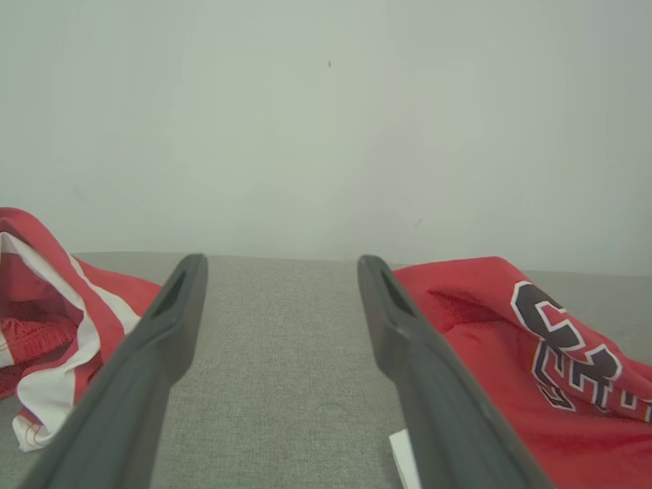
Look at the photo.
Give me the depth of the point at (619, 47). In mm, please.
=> approx. 635 mm
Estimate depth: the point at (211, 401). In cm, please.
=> approx. 25.9 cm
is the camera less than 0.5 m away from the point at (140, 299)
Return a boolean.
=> true
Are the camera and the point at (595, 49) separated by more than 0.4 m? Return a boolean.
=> true
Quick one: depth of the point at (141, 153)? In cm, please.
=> approx. 58.2 cm
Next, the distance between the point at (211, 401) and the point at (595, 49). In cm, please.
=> approx. 74.6 cm
